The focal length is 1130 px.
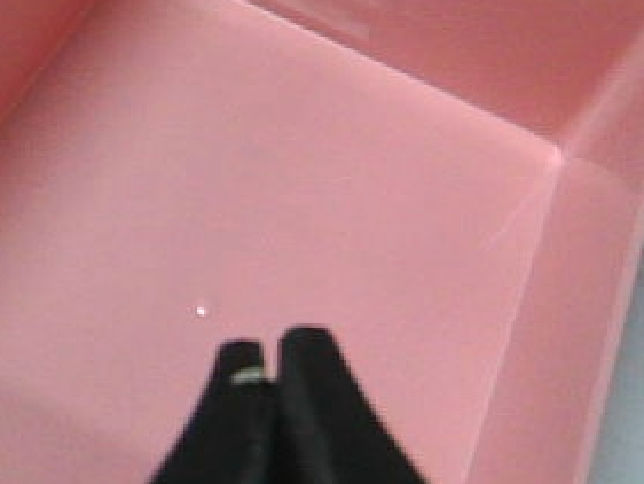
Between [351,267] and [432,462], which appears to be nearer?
[432,462]

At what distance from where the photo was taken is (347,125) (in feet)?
1.57

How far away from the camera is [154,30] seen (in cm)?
48.1

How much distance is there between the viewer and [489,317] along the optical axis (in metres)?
0.45

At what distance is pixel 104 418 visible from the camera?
389mm

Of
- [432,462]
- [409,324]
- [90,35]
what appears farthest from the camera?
[90,35]

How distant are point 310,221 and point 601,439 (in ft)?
0.45

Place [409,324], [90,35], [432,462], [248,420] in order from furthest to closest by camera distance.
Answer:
[90,35] > [409,324] > [432,462] > [248,420]

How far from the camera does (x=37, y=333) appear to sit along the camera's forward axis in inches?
15.69

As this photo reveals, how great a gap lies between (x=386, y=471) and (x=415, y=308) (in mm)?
354

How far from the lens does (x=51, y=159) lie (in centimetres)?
43.5

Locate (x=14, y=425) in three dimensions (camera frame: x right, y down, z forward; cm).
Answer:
(-10.2, 6.0, 38.1)

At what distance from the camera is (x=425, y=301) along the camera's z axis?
44.4 centimetres

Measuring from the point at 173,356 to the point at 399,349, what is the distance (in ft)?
0.28

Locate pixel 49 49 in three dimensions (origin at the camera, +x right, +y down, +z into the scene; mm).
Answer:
(-112, -79, 455)

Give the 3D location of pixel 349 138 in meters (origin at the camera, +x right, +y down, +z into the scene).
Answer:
(0.012, -0.044, 0.477)

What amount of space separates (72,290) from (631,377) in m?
0.22

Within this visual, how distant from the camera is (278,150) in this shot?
46.4 centimetres

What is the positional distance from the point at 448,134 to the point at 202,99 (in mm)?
108

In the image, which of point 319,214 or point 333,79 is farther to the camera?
point 333,79

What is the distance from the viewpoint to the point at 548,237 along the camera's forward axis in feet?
1.52

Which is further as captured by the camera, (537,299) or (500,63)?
(500,63)
